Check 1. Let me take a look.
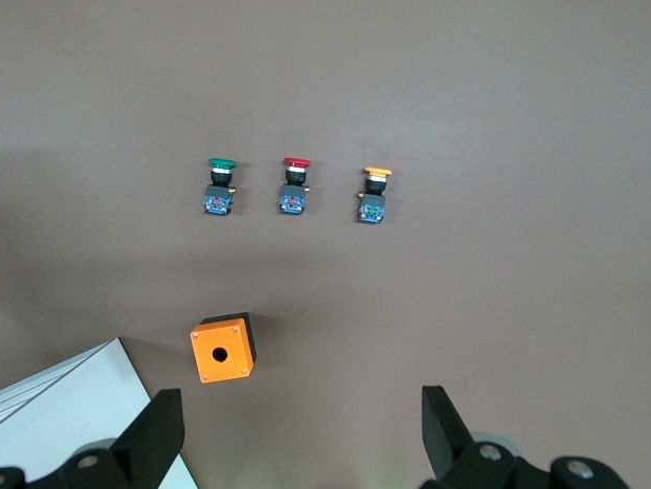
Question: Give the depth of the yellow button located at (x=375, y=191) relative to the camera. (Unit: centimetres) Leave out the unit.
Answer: 59

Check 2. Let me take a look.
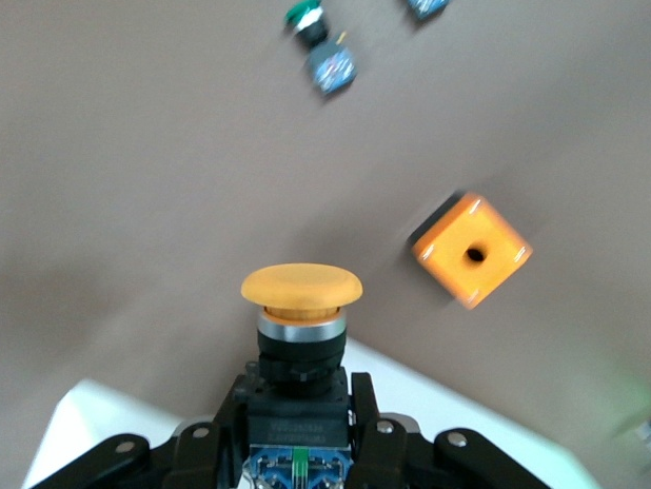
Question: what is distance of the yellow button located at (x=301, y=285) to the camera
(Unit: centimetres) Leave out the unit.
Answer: 13

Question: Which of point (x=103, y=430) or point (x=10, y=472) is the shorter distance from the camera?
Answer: point (x=103, y=430)

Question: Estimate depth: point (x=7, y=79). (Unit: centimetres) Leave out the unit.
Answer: 40

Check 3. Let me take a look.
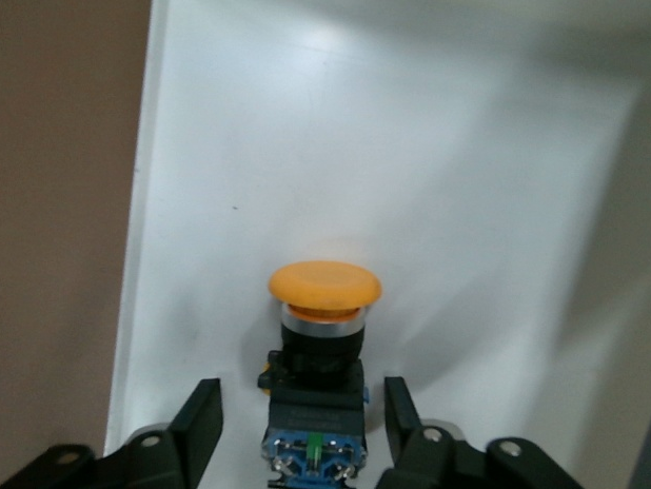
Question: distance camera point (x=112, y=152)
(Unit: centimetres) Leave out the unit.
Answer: 17

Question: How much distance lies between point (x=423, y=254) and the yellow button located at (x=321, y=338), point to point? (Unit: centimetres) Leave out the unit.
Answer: 5

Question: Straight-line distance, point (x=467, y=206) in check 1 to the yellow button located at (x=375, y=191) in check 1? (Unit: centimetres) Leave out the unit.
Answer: 14

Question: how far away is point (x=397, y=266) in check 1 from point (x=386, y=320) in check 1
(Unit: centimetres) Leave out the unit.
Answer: 9

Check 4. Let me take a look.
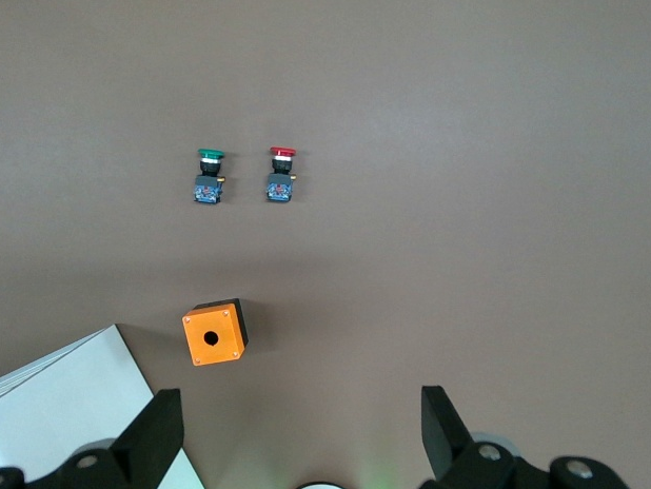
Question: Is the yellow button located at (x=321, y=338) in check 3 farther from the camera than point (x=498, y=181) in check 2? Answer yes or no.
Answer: No

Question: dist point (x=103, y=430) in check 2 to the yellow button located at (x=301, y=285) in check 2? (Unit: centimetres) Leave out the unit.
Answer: 18

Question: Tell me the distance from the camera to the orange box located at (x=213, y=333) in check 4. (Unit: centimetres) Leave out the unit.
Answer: 61

